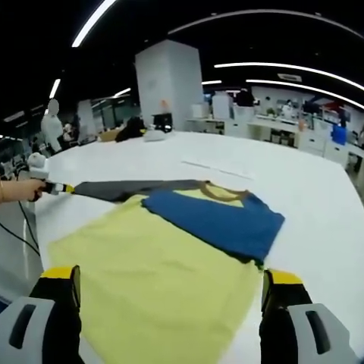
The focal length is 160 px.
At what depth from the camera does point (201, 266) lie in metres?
0.222

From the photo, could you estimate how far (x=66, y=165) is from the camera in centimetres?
83.5

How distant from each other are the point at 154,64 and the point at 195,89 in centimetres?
109.6

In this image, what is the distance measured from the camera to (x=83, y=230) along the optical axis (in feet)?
0.994

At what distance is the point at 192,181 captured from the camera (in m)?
0.476

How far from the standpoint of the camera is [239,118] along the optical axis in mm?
2240

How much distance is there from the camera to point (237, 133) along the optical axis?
91.92 inches

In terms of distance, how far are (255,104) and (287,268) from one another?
19.455ft

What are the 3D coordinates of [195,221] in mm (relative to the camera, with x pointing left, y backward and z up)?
(-28, -312, -78)

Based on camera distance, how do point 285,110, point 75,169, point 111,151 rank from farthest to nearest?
point 285,110, point 111,151, point 75,169

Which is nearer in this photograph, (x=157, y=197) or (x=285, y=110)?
(x=157, y=197)

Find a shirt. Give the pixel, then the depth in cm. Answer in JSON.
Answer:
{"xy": [168, 265], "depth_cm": 22.6}

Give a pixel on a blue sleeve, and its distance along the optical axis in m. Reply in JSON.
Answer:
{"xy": [217, 220], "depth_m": 0.311}

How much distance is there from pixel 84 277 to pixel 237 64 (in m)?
5.976

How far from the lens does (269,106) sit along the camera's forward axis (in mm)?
4507

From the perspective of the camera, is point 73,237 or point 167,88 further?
point 167,88

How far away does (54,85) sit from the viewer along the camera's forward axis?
2.898 m

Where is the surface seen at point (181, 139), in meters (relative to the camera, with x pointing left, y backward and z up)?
(-0.001, -1.091, 0.297)

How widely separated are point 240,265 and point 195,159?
0.509 metres
